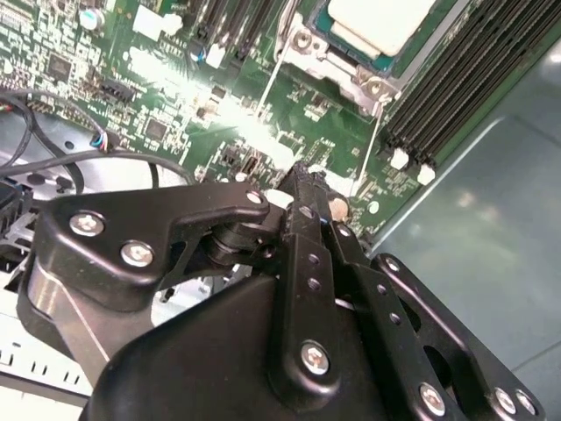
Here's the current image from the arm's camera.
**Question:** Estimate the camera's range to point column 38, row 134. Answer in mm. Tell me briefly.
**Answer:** Measured from the camera, point column 38, row 134 is 205mm away.

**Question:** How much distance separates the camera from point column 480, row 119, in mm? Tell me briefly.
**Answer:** Point column 480, row 119 is at a depth of 201mm.

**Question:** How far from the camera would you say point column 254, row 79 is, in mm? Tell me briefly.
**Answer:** Measured from the camera, point column 254, row 79 is 190mm away.

